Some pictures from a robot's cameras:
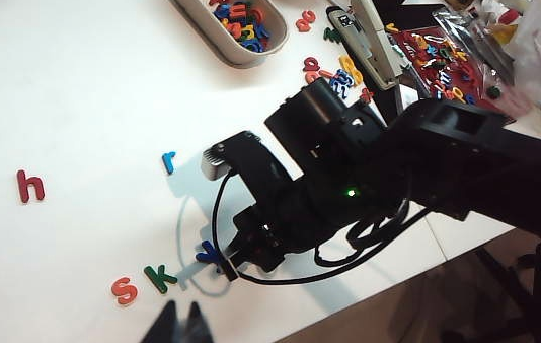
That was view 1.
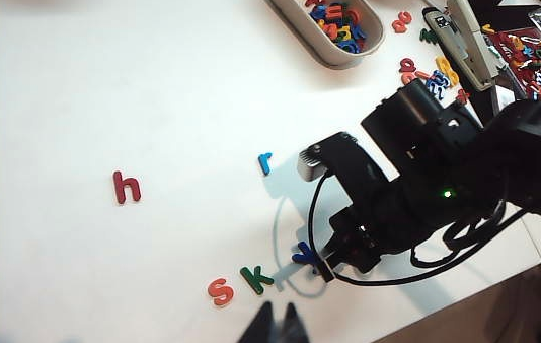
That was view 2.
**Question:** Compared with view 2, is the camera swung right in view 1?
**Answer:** Yes.

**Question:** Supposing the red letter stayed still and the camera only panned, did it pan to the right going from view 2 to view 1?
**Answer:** Yes.

